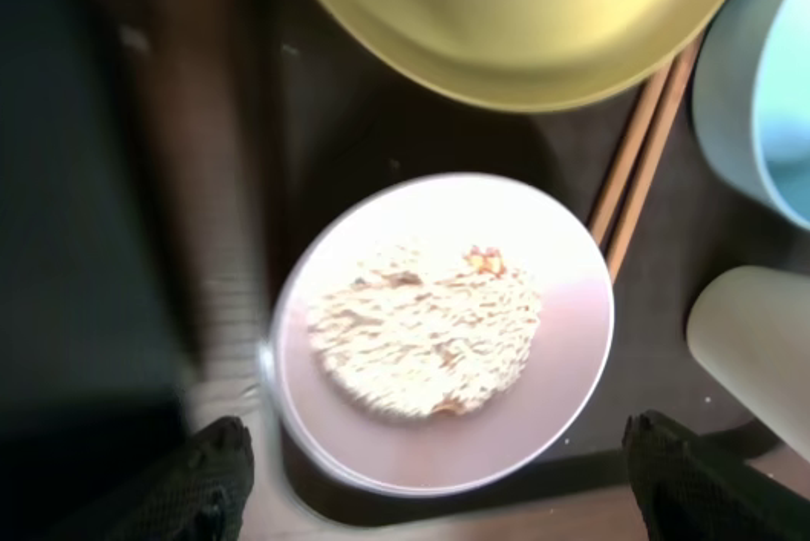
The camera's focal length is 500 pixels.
If I poke the white cup on its left side, will it slide toward the centre of the photo?
(A) yes
(B) no
Answer: B
The white cup sits toward which compass direction, west or east, if this photo was taken with the camera level and looking north?
(A) east
(B) west
Answer: A
